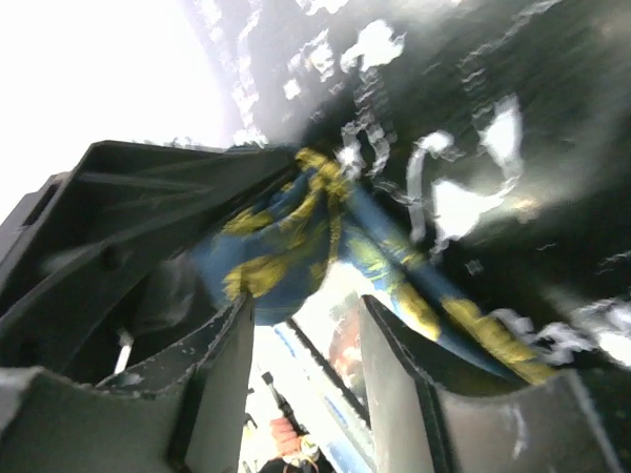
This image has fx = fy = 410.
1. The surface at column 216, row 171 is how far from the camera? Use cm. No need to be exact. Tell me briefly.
16 centimeters or so.
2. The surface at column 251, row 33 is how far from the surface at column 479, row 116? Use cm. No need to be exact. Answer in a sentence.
That's roughly 10 centimeters.
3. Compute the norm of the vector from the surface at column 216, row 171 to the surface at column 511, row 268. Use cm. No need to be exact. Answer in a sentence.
The distance is about 11 centimeters.
